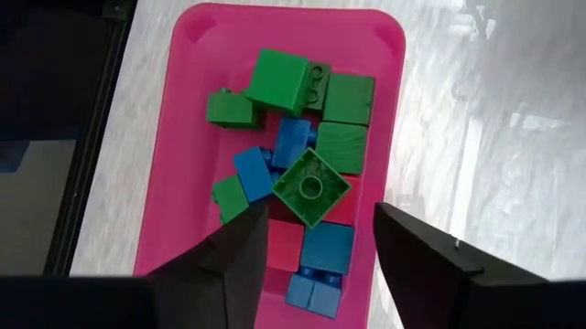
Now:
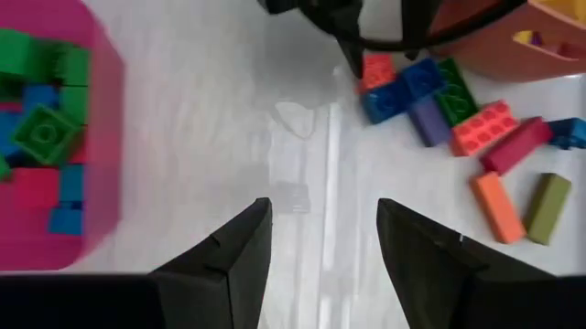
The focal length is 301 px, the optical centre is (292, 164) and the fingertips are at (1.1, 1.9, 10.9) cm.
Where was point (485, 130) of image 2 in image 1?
out of view
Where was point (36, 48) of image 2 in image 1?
[306, 75]
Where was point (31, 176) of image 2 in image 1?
[277, 230]
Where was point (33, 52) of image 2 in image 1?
[304, 80]
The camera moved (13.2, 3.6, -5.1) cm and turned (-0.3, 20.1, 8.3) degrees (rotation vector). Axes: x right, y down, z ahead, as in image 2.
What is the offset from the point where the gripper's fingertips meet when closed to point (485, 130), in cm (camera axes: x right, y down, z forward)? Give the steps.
Match in image 1: out of view, so can't triangulate
Depth by eye ≈ 29.4 cm
Right of the camera ≈ 19.2 cm
Down from the camera ≈ -3.4 cm
Offset = (right, down, depth) − fingertips = (19.2, -3.4, 29.4) − (1.1, 1.9, 10.9) = (18.1, -5.3, 18.5) cm
Would closing now pinch that exact spot? no
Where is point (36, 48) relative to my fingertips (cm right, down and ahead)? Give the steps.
Match in image 1: (306, 75)
Lens distortion: small
Without the rotation = (306, 75) rotated by (0.3, -20.1, -8.3) degrees = (183, 75)
Shift in x = 183 − 36 = 147 px
Pixels from centre = 183 − 292 = -109 px
Depth = (focal length × move right − pixels from centre × move ahead) ÷ shift = (301 × 13.2 − (-109) × (-5.1)) ÷ 147 = (3973.2 − 555.9) ÷ 147 = 3417.3 ÷ 147 = 23.2 cm
Right of the camera ≈ -20.0 cm
Down from the camera ≈ -9.1 cm
Offset = (right, down, depth) − fingertips = (-20.0, -9.1, 23.2) − (1.1, 1.9, 10.9) = (-21.1, -11.0, 12.3) cm
Would closing now pinch that exact spot? no
